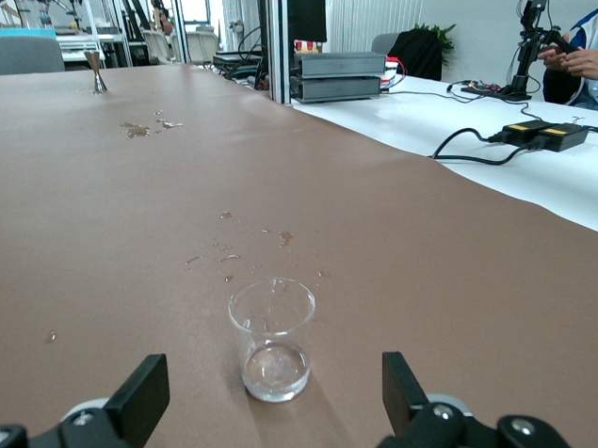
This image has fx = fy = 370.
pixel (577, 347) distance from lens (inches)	10.2
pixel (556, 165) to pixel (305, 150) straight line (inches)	16.3
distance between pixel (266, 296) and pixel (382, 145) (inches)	18.6
